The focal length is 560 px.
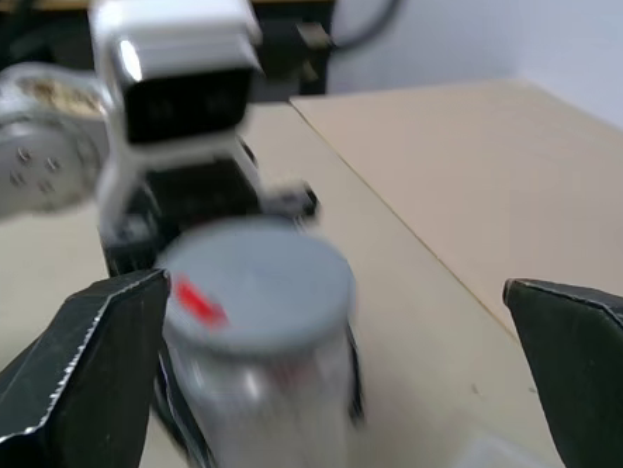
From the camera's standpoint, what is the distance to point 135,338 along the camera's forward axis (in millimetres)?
82

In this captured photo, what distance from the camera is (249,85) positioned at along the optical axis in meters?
0.178

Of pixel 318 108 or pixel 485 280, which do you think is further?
pixel 318 108

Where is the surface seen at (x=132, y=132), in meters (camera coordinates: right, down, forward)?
(-0.058, -0.033, 0.179)

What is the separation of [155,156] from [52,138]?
7.5 cm

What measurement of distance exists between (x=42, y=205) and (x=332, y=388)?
183 millimetres

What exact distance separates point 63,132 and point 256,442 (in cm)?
16.9

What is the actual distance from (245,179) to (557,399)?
0.138m

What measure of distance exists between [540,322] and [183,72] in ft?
0.396

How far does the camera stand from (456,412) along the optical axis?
13.50 inches

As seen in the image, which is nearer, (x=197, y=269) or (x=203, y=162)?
(x=197, y=269)

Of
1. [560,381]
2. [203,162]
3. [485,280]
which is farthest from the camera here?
[485,280]

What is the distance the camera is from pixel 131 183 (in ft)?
0.662

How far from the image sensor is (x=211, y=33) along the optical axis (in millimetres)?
165

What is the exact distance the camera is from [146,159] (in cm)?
19.4

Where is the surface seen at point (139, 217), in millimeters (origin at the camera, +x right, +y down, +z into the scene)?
(-61, -6, 195)

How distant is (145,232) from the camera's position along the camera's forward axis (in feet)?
0.608

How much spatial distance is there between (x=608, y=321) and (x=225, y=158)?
15.6cm

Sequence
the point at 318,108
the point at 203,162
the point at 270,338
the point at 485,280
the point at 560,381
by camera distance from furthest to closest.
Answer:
1. the point at 318,108
2. the point at 485,280
3. the point at 203,162
4. the point at 270,338
5. the point at 560,381

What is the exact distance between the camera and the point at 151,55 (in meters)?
0.159

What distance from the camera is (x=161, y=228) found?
183mm

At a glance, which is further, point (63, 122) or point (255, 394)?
point (63, 122)

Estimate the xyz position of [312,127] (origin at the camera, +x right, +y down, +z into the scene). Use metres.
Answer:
(0.001, -0.130, 0.678)
